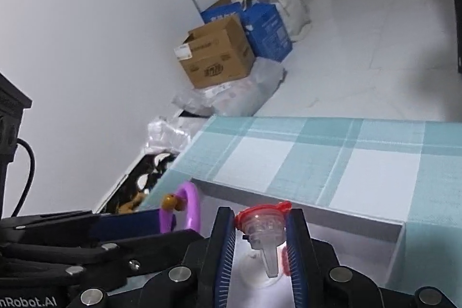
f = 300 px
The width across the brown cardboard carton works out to 292 mm.
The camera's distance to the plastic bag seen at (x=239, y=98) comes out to 1117 mm.
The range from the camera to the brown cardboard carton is 1124 mm.
